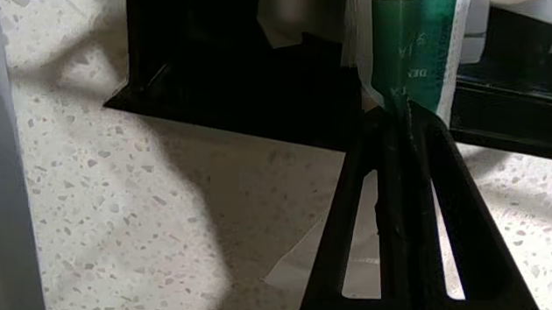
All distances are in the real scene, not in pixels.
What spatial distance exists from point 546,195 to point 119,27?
16.2cm

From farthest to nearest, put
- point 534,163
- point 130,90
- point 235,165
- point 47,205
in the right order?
1. point 47,205
2. point 235,165
3. point 534,163
4. point 130,90

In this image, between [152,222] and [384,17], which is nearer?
[384,17]

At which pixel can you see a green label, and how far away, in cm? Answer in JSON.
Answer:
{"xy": [413, 39], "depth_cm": 12.7}

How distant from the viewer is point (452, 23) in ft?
0.415

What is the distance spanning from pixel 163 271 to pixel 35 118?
0.269 feet

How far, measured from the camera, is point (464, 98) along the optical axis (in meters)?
0.164

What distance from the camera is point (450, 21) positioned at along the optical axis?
12.6 centimetres

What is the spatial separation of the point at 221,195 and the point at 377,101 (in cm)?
11.1

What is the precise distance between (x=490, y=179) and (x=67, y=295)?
19.4 centimetres

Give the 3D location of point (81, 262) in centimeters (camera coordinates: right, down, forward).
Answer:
(-8.3, 4.7, 26.1)

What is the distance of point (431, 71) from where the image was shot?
130mm

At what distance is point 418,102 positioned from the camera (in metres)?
0.133

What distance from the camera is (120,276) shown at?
0.262 metres

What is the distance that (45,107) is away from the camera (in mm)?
220

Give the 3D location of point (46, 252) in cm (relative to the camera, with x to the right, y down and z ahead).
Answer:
(-9.8, 4.2, 26.1)

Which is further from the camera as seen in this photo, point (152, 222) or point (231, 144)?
point (152, 222)

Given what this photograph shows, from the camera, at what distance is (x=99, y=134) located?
223mm
